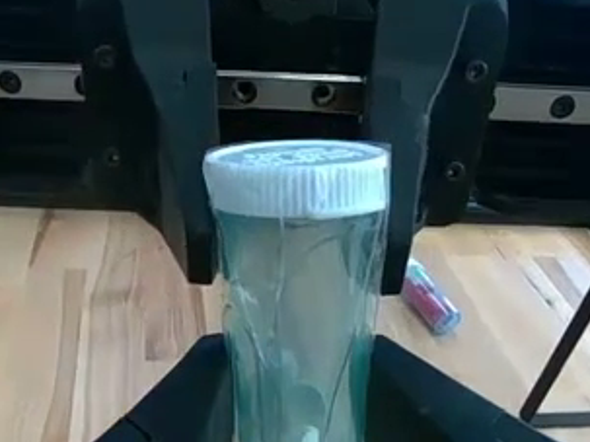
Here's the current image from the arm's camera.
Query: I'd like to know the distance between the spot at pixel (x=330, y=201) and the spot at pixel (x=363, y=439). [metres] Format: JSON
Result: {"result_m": 0.042}
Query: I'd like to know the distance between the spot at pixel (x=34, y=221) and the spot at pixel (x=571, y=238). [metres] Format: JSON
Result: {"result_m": 0.510}
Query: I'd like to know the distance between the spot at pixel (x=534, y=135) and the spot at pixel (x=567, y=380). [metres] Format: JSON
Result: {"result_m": 0.357}
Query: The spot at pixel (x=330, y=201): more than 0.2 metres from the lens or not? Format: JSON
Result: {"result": false}
